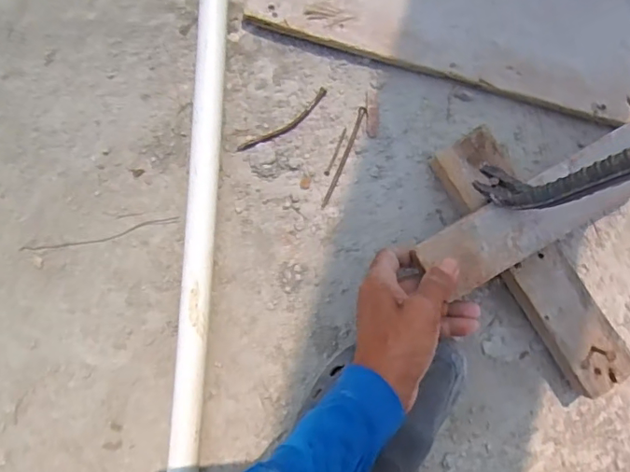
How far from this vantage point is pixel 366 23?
0.49 m

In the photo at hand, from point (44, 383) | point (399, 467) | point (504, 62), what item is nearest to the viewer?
point (399, 467)

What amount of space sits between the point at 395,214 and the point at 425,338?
0.16 metres

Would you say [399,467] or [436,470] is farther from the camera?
[436,470]

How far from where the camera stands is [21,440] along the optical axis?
1.458 ft

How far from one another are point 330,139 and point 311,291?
0.14m

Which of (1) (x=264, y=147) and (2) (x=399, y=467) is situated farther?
(1) (x=264, y=147)

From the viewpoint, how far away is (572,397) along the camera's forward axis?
1.630 feet

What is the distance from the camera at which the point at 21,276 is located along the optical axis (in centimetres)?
45.3

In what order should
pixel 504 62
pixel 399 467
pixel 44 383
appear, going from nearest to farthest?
1. pixel 399 467
2. pixel 44 383
3. pixel 504 62

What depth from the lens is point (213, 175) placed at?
0.46m

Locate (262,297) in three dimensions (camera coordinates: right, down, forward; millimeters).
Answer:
(-47, 55, 475)

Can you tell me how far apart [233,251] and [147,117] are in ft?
0.47

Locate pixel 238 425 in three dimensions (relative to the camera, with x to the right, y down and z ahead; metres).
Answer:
(-0.068, 0.169, 0.466)

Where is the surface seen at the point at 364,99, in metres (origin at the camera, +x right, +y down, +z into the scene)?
(0.047, -0.131, 0.499)

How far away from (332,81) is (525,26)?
0.20 meters

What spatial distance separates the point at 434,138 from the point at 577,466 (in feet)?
1.13

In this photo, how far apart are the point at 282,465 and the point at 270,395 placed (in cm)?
15.4

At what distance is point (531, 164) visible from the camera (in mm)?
517

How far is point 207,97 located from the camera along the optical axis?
1.515 ft

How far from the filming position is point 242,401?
46.8cm

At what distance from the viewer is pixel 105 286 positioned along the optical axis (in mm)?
461
